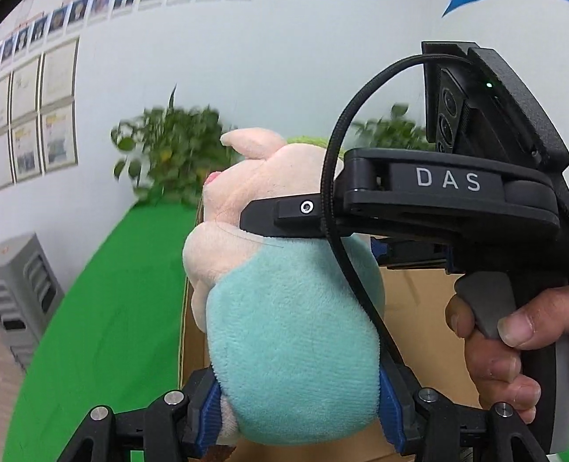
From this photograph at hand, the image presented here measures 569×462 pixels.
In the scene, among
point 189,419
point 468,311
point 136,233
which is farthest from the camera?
point 136,233

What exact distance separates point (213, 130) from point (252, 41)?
0.44 metres

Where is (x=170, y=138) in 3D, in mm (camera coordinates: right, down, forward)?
(-403, -340, 863)

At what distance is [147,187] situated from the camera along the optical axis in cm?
89.2

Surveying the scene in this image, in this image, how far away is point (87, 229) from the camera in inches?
46.99

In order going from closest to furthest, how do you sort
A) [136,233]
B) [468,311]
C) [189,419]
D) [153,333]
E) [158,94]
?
[189,419]
[468,311]
[153,333]
[136,233]
[158,94]

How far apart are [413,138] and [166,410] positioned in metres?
1.17

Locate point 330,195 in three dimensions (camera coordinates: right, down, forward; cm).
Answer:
(1.3, -1.1, 7.8)

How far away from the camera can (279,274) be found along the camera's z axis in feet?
0.30

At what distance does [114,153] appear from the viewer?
106.5 cm

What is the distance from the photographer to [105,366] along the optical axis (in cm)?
28.3

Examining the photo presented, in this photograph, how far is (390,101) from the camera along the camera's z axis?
110.3 cm

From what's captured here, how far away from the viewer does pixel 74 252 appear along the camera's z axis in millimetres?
1230

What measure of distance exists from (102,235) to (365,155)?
1534 mm

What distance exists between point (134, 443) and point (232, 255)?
0.07m

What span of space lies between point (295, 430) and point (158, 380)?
0.951 ft

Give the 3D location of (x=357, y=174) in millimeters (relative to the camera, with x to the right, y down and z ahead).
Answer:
(18, -15, 67)

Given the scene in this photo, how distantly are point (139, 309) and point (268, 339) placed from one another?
0.40 metres

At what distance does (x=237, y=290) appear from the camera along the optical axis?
0.09m

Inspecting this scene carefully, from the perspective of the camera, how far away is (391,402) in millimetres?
65

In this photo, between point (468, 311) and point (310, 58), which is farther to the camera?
point (310, 58)

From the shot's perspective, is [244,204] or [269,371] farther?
[244,204]
